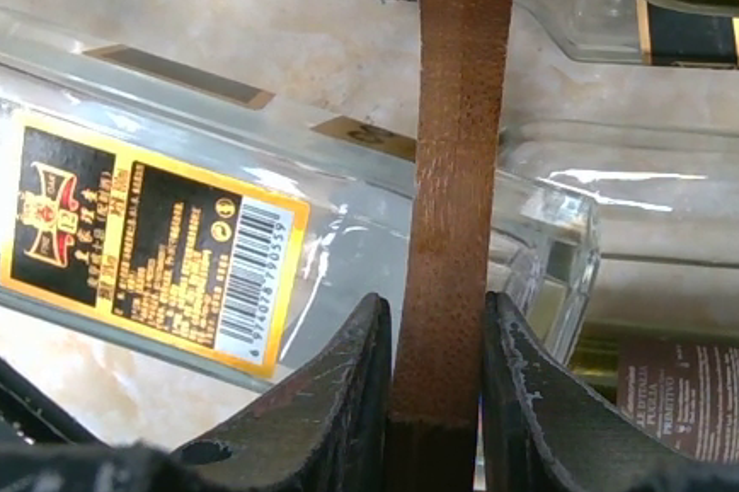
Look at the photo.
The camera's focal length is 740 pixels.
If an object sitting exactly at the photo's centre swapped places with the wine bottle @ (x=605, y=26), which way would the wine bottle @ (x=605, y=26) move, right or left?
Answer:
left
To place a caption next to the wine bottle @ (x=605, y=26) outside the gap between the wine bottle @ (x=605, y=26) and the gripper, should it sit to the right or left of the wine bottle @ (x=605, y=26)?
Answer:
right
